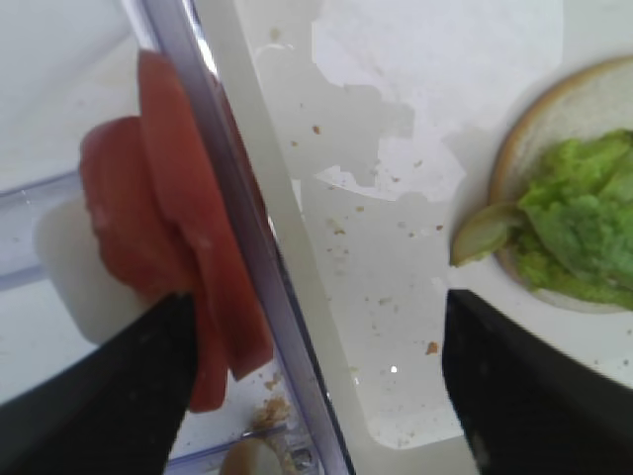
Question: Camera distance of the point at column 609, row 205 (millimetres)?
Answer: Approximately 140 mm.

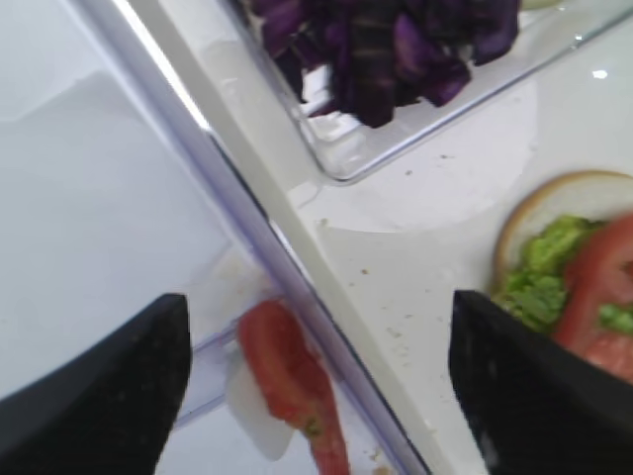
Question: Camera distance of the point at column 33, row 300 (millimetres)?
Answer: Approximately 225 mm.

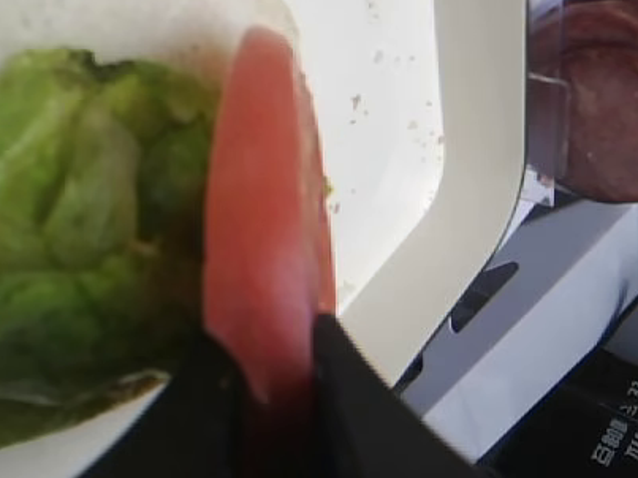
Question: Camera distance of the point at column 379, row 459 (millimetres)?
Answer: Approximately 78 mm.

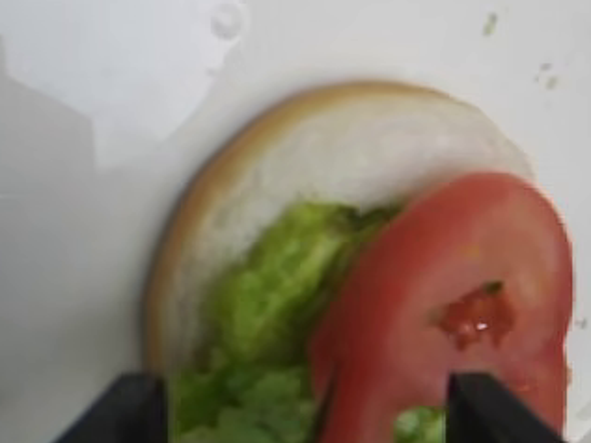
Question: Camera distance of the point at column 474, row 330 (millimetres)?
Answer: Approximately 167 mm.

